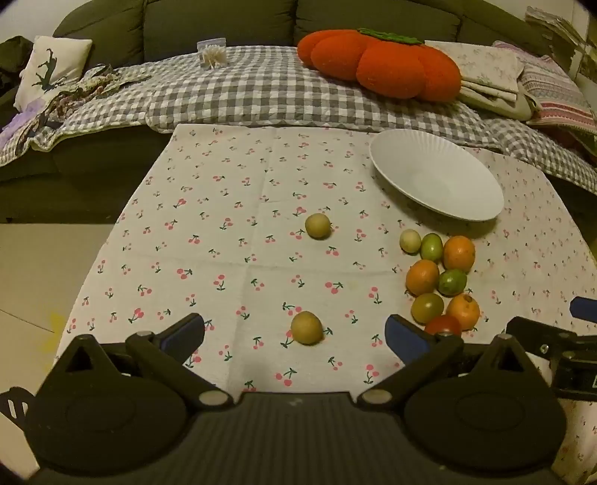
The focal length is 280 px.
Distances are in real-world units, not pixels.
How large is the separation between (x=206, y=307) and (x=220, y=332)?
30mm

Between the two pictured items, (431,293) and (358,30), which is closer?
(431,293)

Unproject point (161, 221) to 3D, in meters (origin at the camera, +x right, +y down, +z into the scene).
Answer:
(-0.163, -0.036, 0.312)

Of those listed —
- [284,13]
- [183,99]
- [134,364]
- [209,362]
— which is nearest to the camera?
[134,364]

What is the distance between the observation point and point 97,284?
25.2 cm

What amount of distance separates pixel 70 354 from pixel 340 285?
9.26 inches

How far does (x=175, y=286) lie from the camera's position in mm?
259

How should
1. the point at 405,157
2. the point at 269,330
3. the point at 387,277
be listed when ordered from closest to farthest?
the point at 269,330, the point at 387,277, the point at 405,157

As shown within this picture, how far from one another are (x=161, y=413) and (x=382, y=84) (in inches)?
20.53

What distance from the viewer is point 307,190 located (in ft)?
1.160

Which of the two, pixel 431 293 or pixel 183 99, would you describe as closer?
pixel 431 293

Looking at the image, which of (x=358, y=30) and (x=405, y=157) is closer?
(x=405, y=157)

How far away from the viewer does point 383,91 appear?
1.386 ft

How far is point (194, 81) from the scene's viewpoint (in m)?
0.455

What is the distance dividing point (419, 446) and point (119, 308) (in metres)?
0.283

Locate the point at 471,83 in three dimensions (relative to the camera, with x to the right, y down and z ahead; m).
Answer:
(0.463, -0.440, 0.520)

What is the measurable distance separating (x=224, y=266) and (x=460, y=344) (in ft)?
0.772

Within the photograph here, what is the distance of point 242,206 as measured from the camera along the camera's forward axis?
33.1cm

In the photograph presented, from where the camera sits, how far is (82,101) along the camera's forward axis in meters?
0.522

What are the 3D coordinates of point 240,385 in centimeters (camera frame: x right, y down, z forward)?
(-4.4, 10.9, 20.4)

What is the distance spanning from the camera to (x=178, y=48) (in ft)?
2.419

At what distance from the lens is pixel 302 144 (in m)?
0.426

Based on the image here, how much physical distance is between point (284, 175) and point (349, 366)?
259 millimetres
